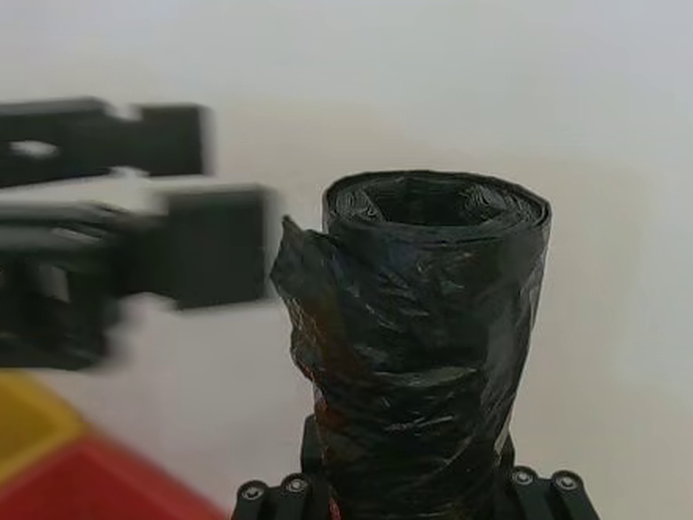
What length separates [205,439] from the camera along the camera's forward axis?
0.338 m

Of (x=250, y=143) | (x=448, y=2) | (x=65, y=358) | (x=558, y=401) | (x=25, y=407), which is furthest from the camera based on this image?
(x=25, y=407)

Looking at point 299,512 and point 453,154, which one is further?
point 453,154

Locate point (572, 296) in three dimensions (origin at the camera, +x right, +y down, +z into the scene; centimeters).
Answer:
(8.0, 1.3, 21.3)

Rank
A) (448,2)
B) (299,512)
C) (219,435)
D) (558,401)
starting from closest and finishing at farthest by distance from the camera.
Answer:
1. (299,512)
2. (448,2)
3. (558,401)
4. (219,435)

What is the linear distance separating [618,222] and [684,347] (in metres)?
0.048

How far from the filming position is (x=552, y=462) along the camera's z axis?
0.237 m

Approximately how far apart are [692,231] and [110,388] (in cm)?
31.9

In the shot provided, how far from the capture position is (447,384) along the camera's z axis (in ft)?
0.355

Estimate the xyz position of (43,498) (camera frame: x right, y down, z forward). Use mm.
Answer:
(-174, 138, 354)

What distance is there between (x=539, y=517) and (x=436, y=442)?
3.6 cm

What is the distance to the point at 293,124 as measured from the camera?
24.9cm

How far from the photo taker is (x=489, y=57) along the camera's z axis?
0.203 metres

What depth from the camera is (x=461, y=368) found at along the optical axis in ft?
0.351

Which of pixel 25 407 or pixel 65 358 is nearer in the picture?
pixel 65 358

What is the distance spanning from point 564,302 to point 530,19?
94 millimetres

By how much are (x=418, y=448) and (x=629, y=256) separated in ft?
0.395

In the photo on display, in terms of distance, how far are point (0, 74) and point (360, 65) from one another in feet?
0.686

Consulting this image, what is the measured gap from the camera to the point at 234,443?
1.072ft

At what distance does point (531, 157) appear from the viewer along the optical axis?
8.11 inches

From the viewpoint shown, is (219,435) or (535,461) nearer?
(535,461)

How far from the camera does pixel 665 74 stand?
7.04 inches

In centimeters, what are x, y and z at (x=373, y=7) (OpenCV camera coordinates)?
(0.9, -8.7, 21.7)
